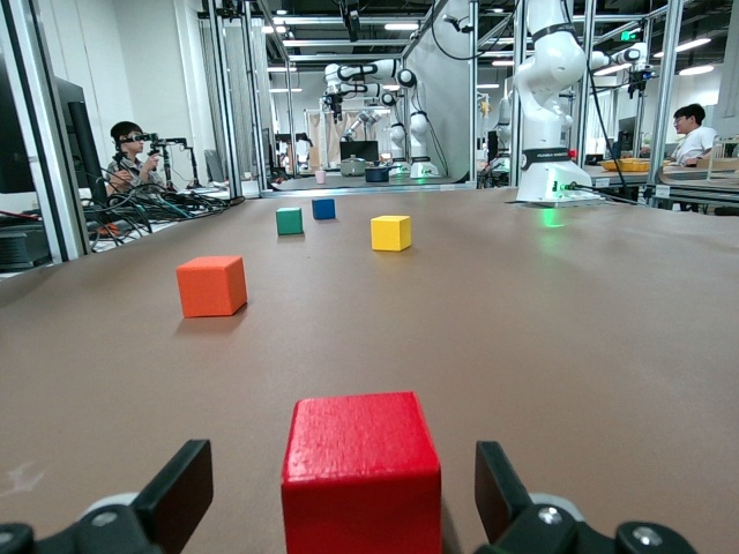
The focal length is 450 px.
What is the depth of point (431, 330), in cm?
37.1
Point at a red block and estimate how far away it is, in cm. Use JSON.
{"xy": [361, 471], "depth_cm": 13.7}
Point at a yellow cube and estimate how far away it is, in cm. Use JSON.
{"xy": [390, 232], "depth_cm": 69.4}
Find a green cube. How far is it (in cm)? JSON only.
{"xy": [289, 221], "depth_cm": 92.8}
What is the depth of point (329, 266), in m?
0.618
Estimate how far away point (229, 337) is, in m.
0.374
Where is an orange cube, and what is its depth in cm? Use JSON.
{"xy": [211, 285], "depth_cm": 42.0}
